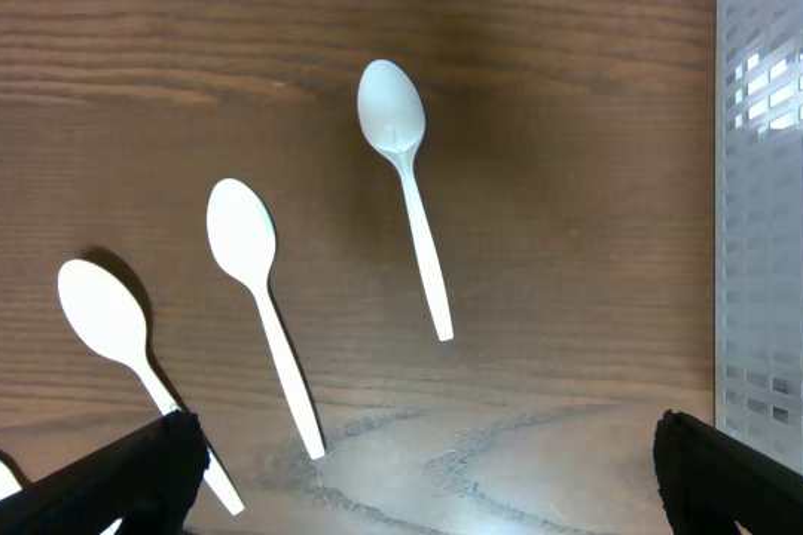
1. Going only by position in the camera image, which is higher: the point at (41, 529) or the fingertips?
the fingertips
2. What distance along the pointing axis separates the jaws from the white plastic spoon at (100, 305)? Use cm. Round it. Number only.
16
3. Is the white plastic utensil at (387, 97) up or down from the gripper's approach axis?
up
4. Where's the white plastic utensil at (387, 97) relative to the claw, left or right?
left
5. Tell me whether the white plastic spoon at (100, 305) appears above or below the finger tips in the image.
above
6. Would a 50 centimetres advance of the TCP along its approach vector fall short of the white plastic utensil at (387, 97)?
no
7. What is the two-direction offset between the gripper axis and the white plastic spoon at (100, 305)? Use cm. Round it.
18 to the left; 7 down
